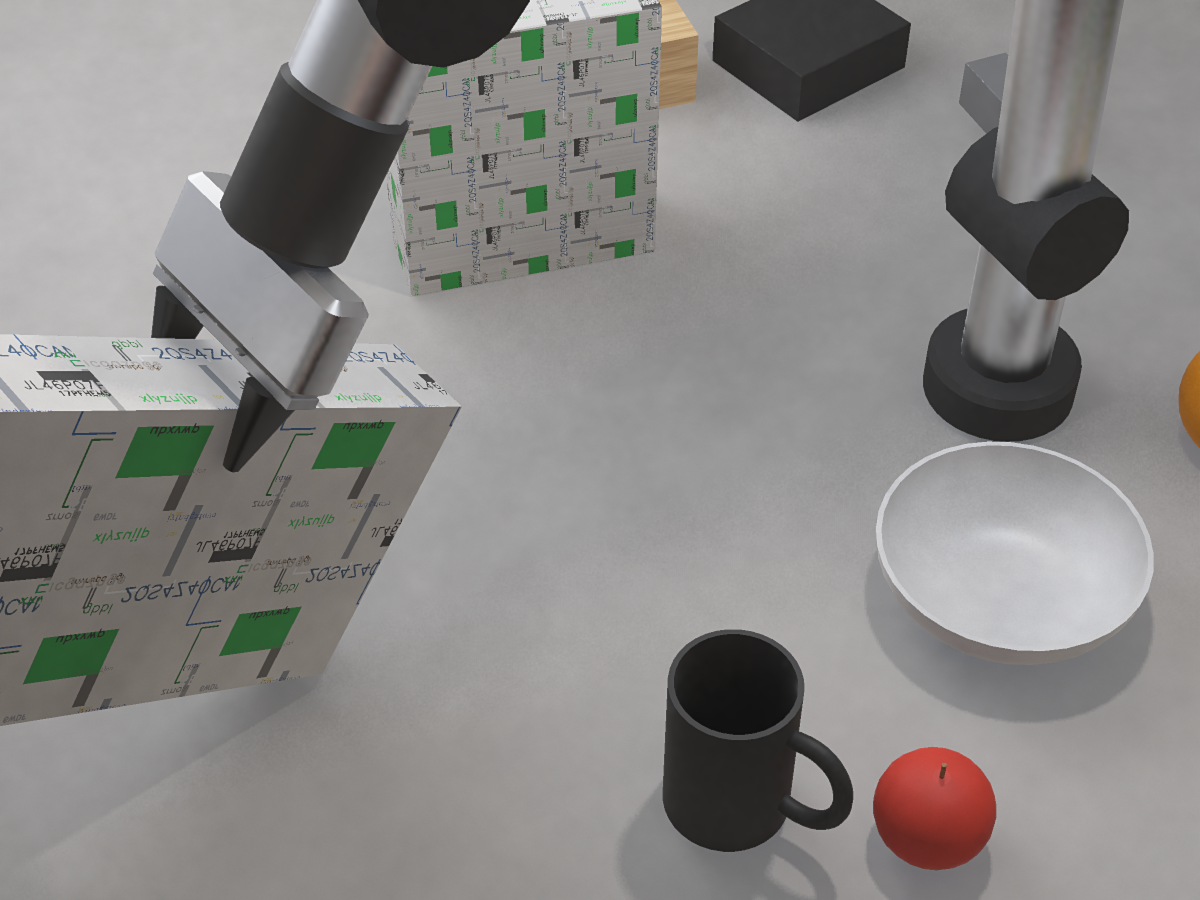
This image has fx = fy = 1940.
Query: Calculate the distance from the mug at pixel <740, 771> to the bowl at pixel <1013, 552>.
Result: 269 mm
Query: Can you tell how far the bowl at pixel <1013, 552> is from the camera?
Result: 1122 mm
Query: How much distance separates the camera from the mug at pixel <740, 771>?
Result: 938 mm
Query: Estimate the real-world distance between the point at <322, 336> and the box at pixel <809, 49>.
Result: 674 mm
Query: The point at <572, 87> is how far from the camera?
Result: 1191 mm
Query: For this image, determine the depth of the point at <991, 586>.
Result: 1105 mm
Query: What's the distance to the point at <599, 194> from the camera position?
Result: 1259 mm
